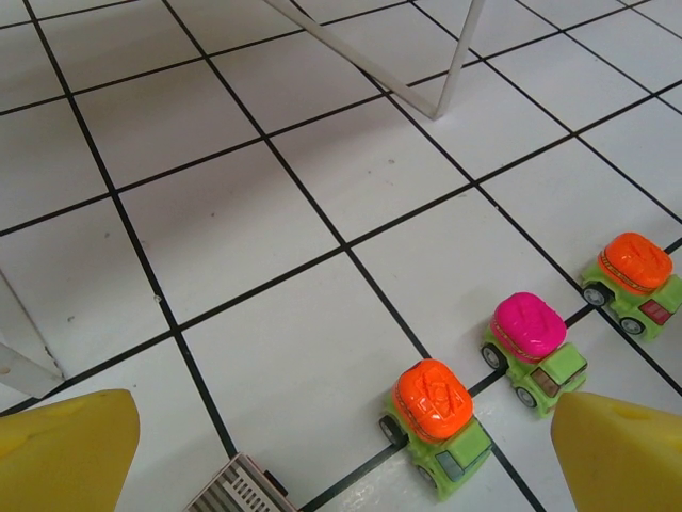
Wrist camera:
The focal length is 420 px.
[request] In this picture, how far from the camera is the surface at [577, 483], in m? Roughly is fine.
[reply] 0.09 meters.
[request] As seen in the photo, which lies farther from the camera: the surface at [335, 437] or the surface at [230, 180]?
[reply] The surface at [230, 180].
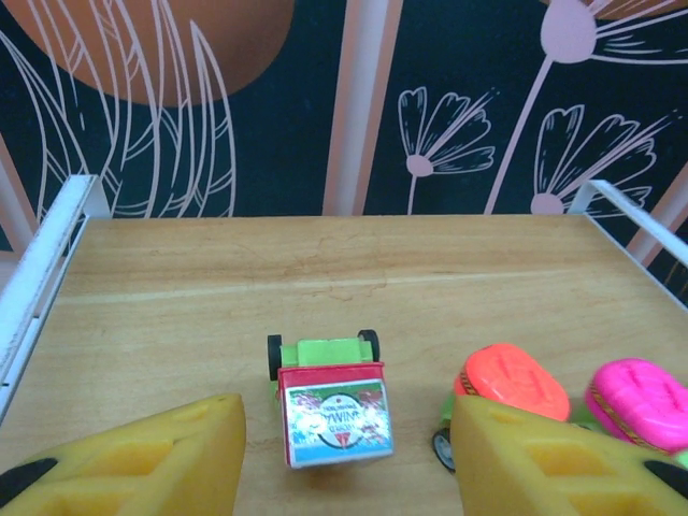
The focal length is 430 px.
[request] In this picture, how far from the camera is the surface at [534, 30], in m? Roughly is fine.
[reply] 0.34 meters.
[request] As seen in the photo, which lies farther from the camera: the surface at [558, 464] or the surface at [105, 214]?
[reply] The surface at [105, 214].
